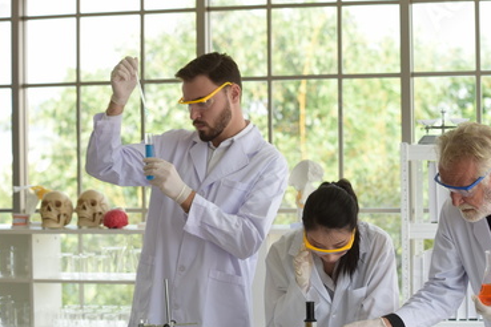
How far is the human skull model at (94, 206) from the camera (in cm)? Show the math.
Endpoints: (91, 189), (91, 228)
True size ≈ 18.8 cm
Size in pixels = 228 - 189 = 39 px
Focal length ≈ 900 px
Distance = focal length * true size / size in pixels = 900 * 18.8 / 39 = 433.8 cm
